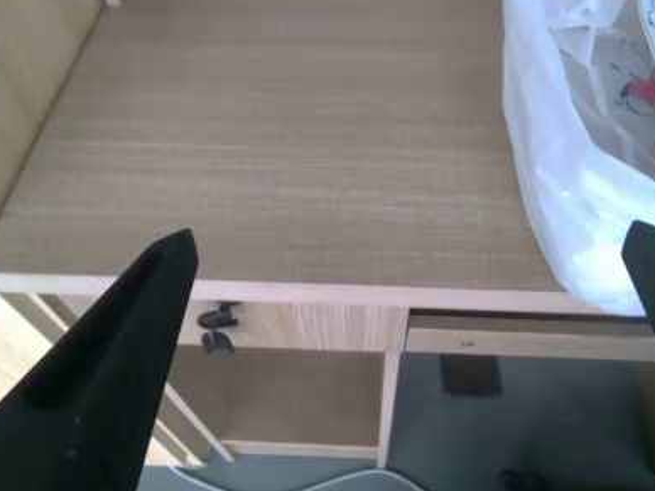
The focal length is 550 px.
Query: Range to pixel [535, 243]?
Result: 40.2 centimetres
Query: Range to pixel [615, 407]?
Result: 101.8 centimetres
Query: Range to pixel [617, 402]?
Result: 102.2 centimetres
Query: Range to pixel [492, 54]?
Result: 52.9 centimetres
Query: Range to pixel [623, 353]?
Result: 49.9 centimetres
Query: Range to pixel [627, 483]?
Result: 93.8 centimetres
